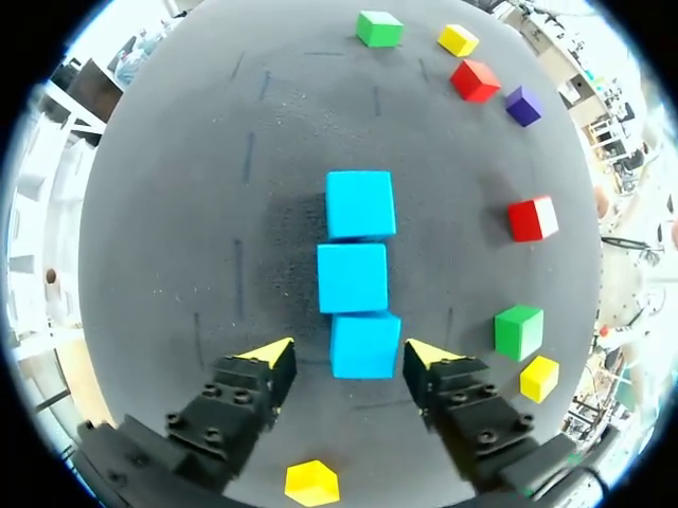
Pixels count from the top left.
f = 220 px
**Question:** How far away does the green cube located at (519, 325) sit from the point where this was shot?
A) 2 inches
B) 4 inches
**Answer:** B) 4 inches

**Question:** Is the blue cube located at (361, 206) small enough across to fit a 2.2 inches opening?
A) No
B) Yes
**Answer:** B) Yes

